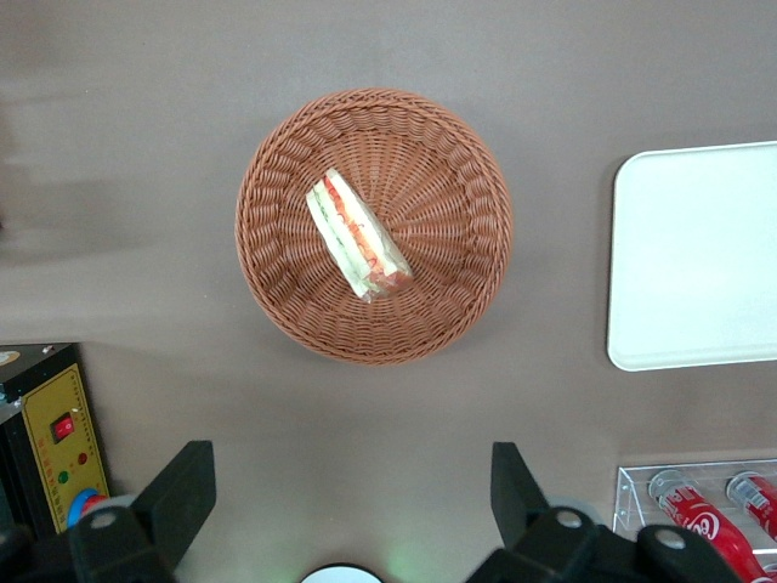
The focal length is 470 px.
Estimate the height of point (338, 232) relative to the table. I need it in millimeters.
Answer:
87 millimeters
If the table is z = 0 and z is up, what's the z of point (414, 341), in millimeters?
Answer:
41 millimeters
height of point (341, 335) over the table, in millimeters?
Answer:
32 millimeters
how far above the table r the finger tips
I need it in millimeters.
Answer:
409 millimeters
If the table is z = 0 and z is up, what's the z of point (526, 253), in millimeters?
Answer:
0 millimeters
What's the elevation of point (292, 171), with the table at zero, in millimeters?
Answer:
16 millimeters
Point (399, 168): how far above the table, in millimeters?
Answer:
16 millimeters
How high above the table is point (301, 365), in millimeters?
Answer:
0 millimeters
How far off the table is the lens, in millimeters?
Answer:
552 millimeters
